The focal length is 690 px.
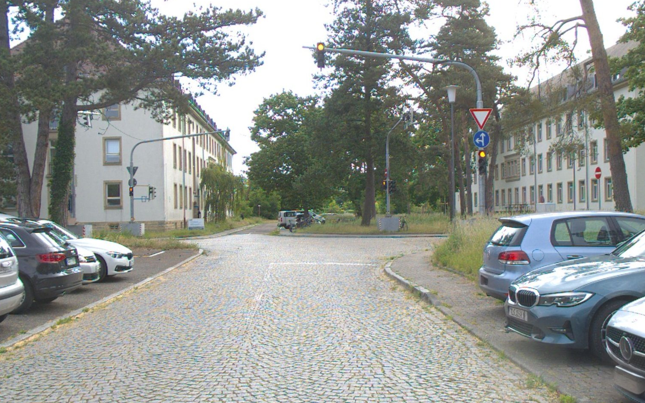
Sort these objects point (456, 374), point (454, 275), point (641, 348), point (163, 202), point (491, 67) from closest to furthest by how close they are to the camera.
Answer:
point (641, 348) → point (456, 374) → point (454, 275) → point (491, 67) → point (163, 202)

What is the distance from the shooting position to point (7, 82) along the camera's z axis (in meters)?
29.1

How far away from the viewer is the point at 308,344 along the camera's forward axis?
813 centimetres

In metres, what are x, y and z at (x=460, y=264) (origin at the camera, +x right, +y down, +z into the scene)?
(3.20, 1.41, 16.01)

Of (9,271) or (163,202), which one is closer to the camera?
(9,271)

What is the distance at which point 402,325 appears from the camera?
31.4 ft

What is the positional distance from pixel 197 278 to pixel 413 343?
1010cm

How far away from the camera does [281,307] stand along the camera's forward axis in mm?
11549

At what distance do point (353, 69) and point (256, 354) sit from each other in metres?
46.1

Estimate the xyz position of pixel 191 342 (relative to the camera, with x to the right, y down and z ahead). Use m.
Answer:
(-1.62, 1.67, 8.54)

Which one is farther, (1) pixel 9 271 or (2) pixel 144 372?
(1) pixel 9 271

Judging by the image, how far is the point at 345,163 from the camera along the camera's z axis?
5010 centimetres

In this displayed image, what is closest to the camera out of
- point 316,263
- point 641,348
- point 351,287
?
point 641,348

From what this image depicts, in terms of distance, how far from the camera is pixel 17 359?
8157 millimetres

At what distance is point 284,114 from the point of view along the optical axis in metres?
66.5

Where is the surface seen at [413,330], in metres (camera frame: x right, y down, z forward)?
(1.21, 1.65, 9.20)

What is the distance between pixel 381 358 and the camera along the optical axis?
7365 mm

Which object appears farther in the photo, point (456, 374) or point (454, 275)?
point (454, 275)

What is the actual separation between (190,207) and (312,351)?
211 ft

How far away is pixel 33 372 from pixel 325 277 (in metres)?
10.1

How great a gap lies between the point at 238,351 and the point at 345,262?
14011mm

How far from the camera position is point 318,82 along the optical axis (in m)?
54.2

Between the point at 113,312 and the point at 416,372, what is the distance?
6.95 metres
